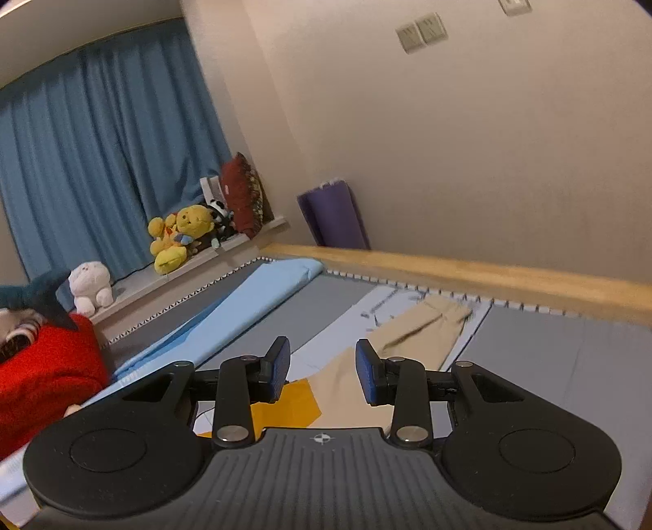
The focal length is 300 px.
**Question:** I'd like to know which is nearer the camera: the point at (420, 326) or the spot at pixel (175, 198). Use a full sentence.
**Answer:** Comparing the point at (420, 326) and the spot at pixel (175, 198), the smaller distance from the camera belongs to the point at (420, 326).

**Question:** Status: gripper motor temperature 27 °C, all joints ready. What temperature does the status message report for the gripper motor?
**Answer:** 27 °C

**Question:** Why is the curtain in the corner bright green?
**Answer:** The curtain isn't green; it's blue.

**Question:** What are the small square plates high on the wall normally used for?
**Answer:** Switching lights or supplying power

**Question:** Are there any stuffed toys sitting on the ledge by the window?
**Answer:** Yes, there are

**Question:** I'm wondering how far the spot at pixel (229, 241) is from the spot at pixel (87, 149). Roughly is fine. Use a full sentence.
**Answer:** Between the spot at pixel (87, 149) and the spot at pixel (229, 241), the distance is 1.27 metres.

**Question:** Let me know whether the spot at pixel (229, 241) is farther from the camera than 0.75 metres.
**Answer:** Yes

